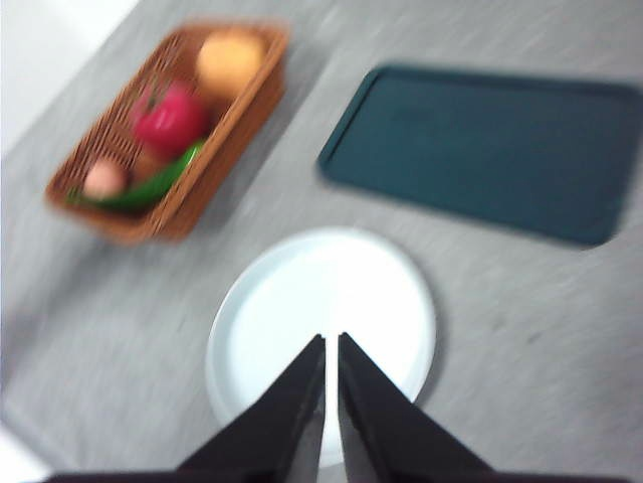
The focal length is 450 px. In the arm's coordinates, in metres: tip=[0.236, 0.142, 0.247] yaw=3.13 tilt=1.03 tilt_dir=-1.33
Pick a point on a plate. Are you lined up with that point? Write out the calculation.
Plate: at (329, 282)
Where the gripper would land if lowered straight down: (461, 471)
Gap right in the picture: about -0.086 m
Gap up in the picture: about 0.147 m
Picture right, in the arm's axes = (cos(yaw), sin(yaw)) = (cos(3.13), sin(3.13)) = (-1.000, 0.012)
Picture up, in the arm's axes = (-sin(yaw), cos(yaw)) = (-0.012, -1.000)
Move = gap right * picture right + gap up * picture up = -0.086 * (-1.000, 0.012) + 0.147 * (-0.012, -1.000) = (0.084, -0.148) m
New position = tip + move = (0.236, 0.142) + (0.084, -0.148) = (0.320, -0.006) m
Distance to move = sqrt(0.084^2 + (-0.148)^2) = 0.170 m
Lined up (within 0.02 m)? 0.170 >= 0.02, so no
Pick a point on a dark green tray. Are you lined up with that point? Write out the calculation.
Dark green tray: at (534, 155)
Where the gripper would land if lowered straight down: (461, 471)
Gap right in the picture: about 0.099 m
Gap up in the picture: about 0.232 m
Picture right, in the arm's axes = (cos(yaw), sin(yaw)) = (cos(3.13), sin(3.13)) = (-1.000, 0.012)
Picture up, in the arm's axes = (-sin(yaw), cos(yaw)) = (-0.012, -1.000)
Move = gap right * picture right + gap up * picture up = 0.099 * (-1.000, 0.012) + 0.232 * (-0.012, -1.000) = (-0.102, -0.231) m
New position = tip + move = (0.236, 0.142) + (-0.102, -0.231) = (0.134, -0.089) m
Distance to move = sqrt((-0.102)^2 + (-0.231)^2) = 0.253 m
Lined up (within 0.02 m)? 0.253 >= 0.02, so no
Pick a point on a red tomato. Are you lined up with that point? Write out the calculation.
Red tomato: at (171, 120)
Where the gripper would land if lowered straight down: (461, 471)
Gap right in the picture: about -0.238 m
Gap up in the picture: about 0.338 m
Picture right, in the arm's axes = (cos(yaw), sin(yaw)) = (cos(3.13), sin(3.13)) = (-1.000, 0.012)
Picture up, in the arm's axes = (-sin(yaw), cos(yaw)) = (-0.012, -1.000)
Move = gap right * picture right + gap up * picture up = -0.238 * (-1.000, 0.012) + 0.338 * (-0.012, -1.000) = (0.234, -0.341) m
New position = tip + move = (0.236, 0.142) + (0.234, -0.341) = (0.470, -0.199) m
Distance to move = sqrt(0.234^2 + (-0.341)^2) = 0.414 m
Lined up (within 0.02 m)? 0.414 >= 0.02, so no
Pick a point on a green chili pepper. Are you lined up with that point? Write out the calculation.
Green chili pepper: at (148, 193)
Where the gripper would land if lowered straight down: (461, 471)
Gap right in the picture: about -0.275 m
Gap up in the picture: about 0.271 m
Picture right, in the arm's axes = (cos(yaw), sin(yaw)) = (cos(3.13), sin(3.13)) = (-1.000, 0.012)
Picture up, in the arm's axes = (-sin(yaw), cos(yaw)) = (-0.012, -1.000)
Move = gap right * picture right + gap up * picture up = -0.275 * (-1.000, 0.012) + 0.271 * (-0.012, -1.000) = (0.272, -0.274) m
New position = tip + move = (0.236, 0.142) + (0.272, -0.274) = (0.508, -0.132) m
Distance to move = sqrt(0.272^2 + (-0.274)^2) = 0.386 m
Lined up (within 0.02 m)? 0.386 >= 0.02, so no
